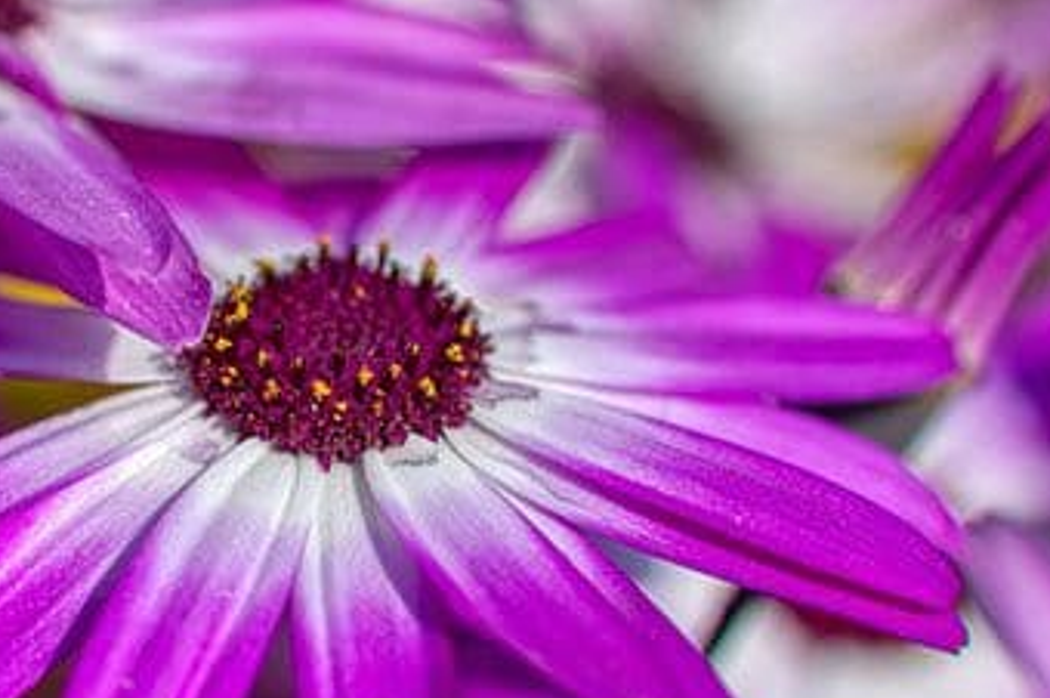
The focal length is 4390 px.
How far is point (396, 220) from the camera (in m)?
0.20
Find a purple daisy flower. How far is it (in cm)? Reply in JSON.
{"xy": [369, 492], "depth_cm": 18.9}
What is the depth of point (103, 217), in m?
0.18
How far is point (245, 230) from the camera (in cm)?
20.2
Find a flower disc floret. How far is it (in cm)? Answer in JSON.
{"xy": [341, 353], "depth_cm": 19.1}
